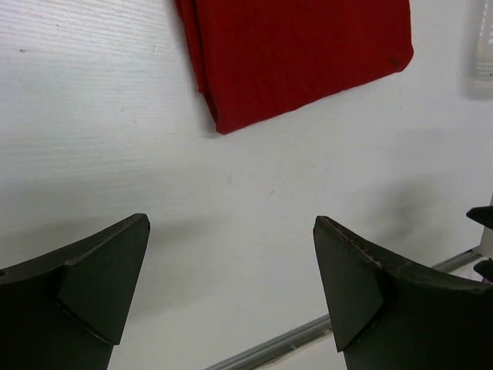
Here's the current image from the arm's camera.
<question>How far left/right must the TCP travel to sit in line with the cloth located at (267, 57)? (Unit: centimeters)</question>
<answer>2.6 centimeters right</answer>
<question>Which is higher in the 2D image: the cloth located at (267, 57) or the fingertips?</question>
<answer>the cloth located at (267, 57)</answer>
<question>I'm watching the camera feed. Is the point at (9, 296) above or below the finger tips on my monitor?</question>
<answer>below</answer>
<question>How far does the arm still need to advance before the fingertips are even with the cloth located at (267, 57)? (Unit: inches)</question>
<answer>5.9 inches</answer>
